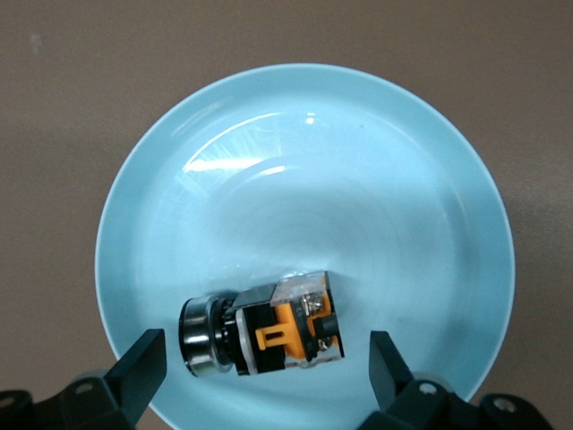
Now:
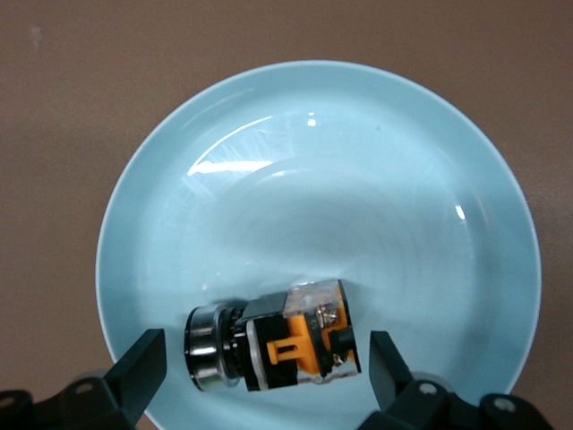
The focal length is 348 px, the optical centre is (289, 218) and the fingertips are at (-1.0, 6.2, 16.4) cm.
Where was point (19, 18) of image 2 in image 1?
[19, 26]
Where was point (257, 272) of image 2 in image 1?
[248, 265]
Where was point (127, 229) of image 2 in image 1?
[124, 226]
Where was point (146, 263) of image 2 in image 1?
[143, 258]
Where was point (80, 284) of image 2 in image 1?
[80, 279]
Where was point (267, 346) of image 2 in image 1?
[256, 333]
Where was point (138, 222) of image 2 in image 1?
[134, 219]
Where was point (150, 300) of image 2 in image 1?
[148, 293]
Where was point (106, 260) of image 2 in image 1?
[104, 255]
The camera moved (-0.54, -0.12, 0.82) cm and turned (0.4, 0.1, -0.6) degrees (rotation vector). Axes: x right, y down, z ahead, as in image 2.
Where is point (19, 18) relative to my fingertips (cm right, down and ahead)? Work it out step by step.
In image 1: (19, 26)
Lens distortion: small
With the camera's turn undone = (19, 26) rotated by (-0.4, -0.1, 0.6) degrees = (21, 26)
Shift in y = 26 - 18 = 8 px, too small to triangulate
Depth ~ 15.8 cm
Right of the camera = (x - centre x) * depth / focal length = (19 - 289) * 15.8 / 348 = -12.3 cm
Down from the camera = (y - centre y) * depth / focal length = (18 - 218) * 15.8 / 348 = -9.1 cm
Offset = (right, down, depth) - fingertips = (-12.3, -9.1, 15.8) - (-1.0, 6.2, 16.4) = (-11.3, -15.3, -0.6) cm
If I closed now, would that point be between the fingertips? no
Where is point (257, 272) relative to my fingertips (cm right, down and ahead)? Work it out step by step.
In image 1: (248, 265)
Lens distortion: small
With the camera's turn undone = (248, 265) rotated by (-0.4, -0.1, 0.6) degrees = (247, 267)
Shift in x = 247 - 257 = -10 px
Pixels from centre = 247 - 289 = -42 px
Depth = (focal length * move right - pixels from centre * move ahead) / shift = (348 * (-0.54) - (-42) * 0.82) / (-10) = (-187.92 - (-34.44)) / (-10) = -153.48 / (-10) = 15.3 cm
Right of the camera = (x - centre x) * depth / focal length = (257 - 289) * 15.3 / 348 = -1.4 cm
Down from the camera = (y - centre y) * depth / focal length = (272 - 218) * 15.3 / 348 = 2.4 cm
Offset = (right, down, depth) - fingertips = (-1.4, 2.4, 15.3) - (-1.0, 6.2, 16.4) = (-0.4, -3.8, -1.1) cm
If I closed now, would that point be between the fingertips? no
